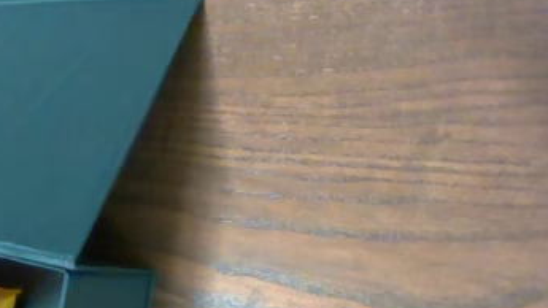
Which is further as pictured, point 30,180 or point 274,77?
point 274,77

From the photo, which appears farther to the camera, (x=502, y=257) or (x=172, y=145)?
(x=172, y=145)

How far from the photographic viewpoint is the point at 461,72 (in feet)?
0.878

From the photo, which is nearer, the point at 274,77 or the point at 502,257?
the point at 502,257

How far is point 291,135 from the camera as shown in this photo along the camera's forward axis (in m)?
0.280

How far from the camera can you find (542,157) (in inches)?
9.88

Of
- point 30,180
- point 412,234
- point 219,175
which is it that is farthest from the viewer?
point 219,175

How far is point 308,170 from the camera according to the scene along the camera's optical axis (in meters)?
0.273

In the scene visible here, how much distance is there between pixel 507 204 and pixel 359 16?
117mm

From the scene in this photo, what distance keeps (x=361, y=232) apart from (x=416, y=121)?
6.0 centimetres

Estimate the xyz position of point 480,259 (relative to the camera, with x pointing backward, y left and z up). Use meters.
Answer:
(-0.247, -0.092, -0.048)

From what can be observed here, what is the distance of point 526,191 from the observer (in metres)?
0.249

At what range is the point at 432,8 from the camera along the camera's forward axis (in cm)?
27.8

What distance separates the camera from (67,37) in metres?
0.305

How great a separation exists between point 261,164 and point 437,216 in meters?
0.090

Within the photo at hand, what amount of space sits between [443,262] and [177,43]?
0.175 metres

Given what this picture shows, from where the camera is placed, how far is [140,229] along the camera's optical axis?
288 mm

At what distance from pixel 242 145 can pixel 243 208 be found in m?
0.035

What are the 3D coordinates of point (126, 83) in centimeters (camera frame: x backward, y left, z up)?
(-26.8, 7.9, 3.8)

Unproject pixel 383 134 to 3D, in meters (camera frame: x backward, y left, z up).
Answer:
(-0.269, -0.053, 0.009)

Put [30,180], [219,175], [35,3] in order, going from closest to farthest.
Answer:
1. [30,180]
2. [219,175]
3. [35,3]

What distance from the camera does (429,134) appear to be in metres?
0.264

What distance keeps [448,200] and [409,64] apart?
71 millimetres
